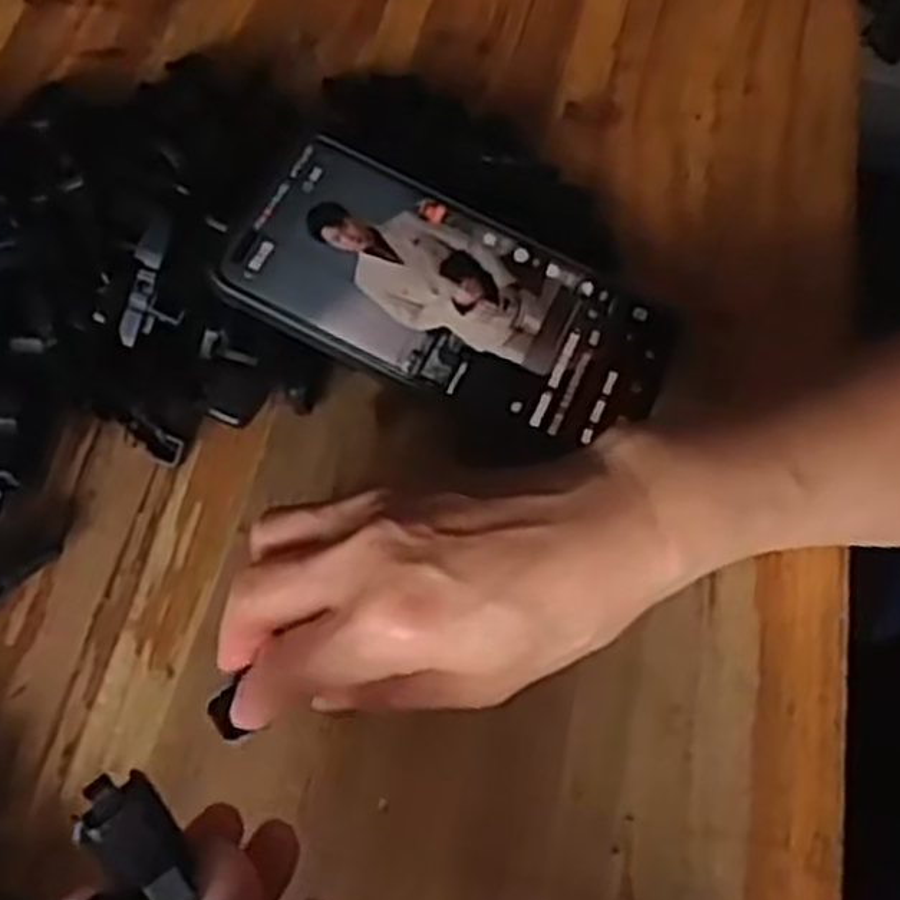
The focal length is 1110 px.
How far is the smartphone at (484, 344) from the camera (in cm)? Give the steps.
Edge pixels: (251, 210), (656, 402)
Actual size across the line of sight ≈ 16.5 cm
Size in pixels = √((656 - 251)² + (402 - 210)²) = 448 px
Depth = focal length · actual size / size in pixels = 1110 · 16.5 / 448 = 40.9 cm
